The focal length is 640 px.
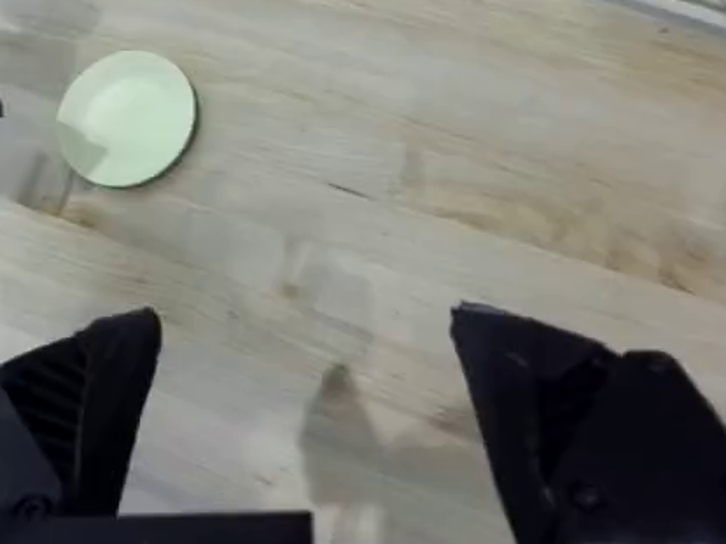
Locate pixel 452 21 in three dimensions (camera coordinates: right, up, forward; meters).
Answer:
(0.066, 0.187, 0.486)

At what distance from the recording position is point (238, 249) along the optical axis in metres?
0.46

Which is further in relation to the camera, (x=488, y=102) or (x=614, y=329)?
(x=488, y=102)

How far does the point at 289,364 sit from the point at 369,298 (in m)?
0.07

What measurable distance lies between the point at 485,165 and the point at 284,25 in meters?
0.19

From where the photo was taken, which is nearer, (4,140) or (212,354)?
(212,354)

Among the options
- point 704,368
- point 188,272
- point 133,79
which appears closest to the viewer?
point 704,368

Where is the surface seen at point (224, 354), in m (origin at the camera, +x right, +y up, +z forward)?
(-0.098, -0.058, 0.447)

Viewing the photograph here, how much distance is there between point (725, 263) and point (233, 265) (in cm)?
32.5

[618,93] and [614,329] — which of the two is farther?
[618,93]

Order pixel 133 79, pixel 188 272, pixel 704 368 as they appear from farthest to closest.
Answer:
pixel 133 79 > pixel 188 272 > pixel 704 368

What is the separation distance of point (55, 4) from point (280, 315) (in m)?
0.34

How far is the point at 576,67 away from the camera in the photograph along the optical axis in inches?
18.51

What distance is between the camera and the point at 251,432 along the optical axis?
0.43m

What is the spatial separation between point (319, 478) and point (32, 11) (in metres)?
0.45

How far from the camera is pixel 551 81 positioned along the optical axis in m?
0.47

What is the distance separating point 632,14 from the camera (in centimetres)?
47.5

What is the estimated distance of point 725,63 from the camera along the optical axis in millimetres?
461

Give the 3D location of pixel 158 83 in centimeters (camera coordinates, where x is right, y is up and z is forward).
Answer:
(-16.1, 14.9, 49.1)

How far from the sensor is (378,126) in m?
0.47

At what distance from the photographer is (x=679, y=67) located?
46.4 centimetres

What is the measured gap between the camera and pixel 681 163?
1.473 ft

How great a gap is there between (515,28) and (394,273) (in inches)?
7.98
